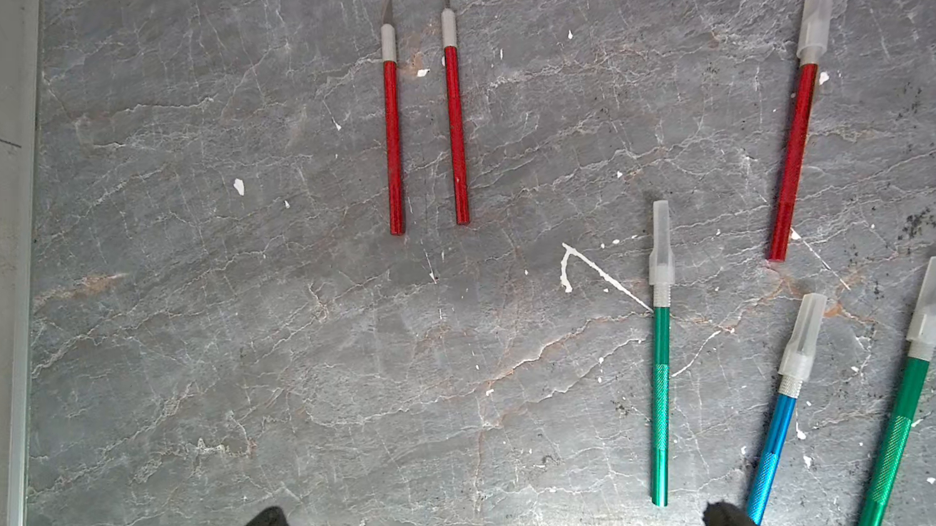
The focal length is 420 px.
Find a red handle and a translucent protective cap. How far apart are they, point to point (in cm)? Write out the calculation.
Red handle: at (794, 158), depth ≈ 21.0 cm
Translucent protective cap: at (802, 346), depth ≈ 20.3 cm
Gap across the image ≈ 8.7 cm
Depth gap = 21.0 - 20.3 = 0.7 cm
Total distance = sqrt(gap across the image^2 + depth gap^2) = sqrt(8.7^2 + 0.7^2) = 8.7 cm
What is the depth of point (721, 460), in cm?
21.4
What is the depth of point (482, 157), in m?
0.238
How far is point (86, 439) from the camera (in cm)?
26.4
